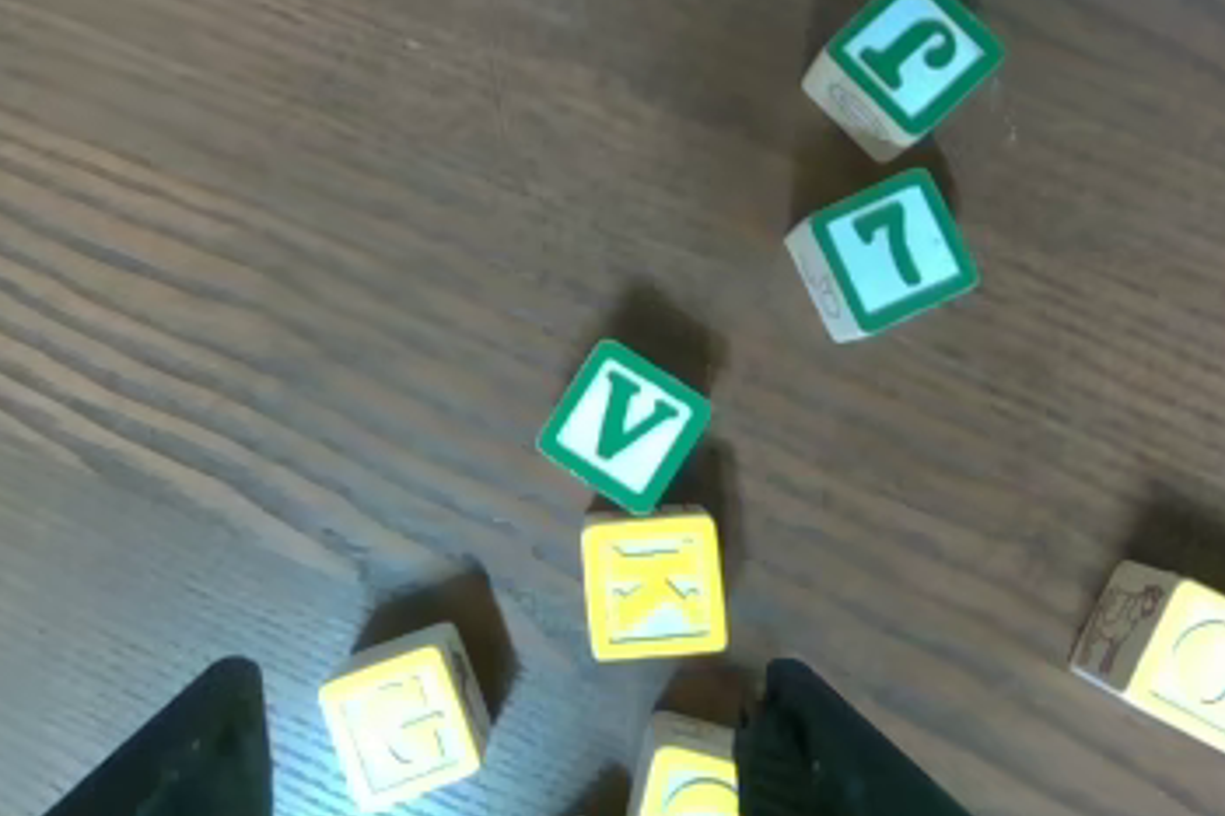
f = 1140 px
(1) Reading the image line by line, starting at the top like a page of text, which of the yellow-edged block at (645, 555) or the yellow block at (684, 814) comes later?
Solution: the yellow block
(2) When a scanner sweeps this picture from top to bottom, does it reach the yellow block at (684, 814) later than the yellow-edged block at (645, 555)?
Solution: yes
